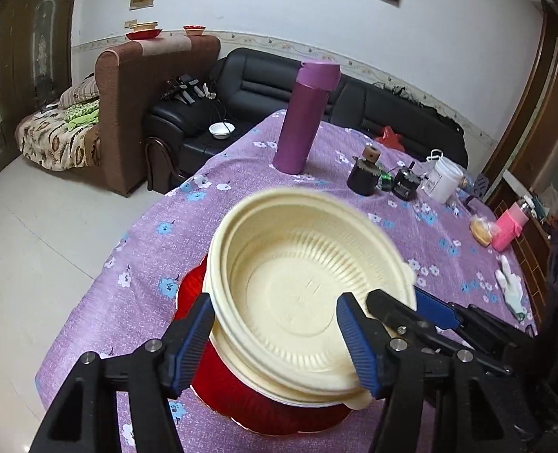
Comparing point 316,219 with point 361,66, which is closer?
point 316,219

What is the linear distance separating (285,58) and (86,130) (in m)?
1.360

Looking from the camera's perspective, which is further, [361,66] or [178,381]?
[361,66]

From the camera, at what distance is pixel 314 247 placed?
0.196 meters

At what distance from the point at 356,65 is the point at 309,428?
72.56 inches

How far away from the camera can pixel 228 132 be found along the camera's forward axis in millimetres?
1161

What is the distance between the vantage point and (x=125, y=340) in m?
0.176

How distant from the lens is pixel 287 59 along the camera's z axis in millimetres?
1343

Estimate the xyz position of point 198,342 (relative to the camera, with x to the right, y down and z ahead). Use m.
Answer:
(-0.033, 0.048, 0.088)

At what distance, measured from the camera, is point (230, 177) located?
14.88 inches

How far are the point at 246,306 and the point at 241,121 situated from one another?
4.697ft

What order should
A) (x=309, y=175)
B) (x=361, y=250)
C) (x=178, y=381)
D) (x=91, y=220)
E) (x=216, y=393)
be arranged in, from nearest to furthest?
(x=178, y=381) → (x=216, y=393) → (x=361, y=250) → (x=309, y=175) → (x=91, y=220)

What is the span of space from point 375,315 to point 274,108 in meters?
1.459

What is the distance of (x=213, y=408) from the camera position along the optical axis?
0.131m

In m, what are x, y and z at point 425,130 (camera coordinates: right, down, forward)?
(0.976, -0.648, 1.296)

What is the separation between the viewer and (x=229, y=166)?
394mm

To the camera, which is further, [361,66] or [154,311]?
[361,66]

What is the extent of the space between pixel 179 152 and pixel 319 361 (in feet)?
4.064

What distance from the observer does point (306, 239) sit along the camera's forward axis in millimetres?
195

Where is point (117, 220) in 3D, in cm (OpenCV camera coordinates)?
(-92.3, -4.2, 115.5)

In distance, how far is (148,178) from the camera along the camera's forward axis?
1.329 m

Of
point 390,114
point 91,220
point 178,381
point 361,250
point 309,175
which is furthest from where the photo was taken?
point 390,114

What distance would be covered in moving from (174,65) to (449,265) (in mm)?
1537
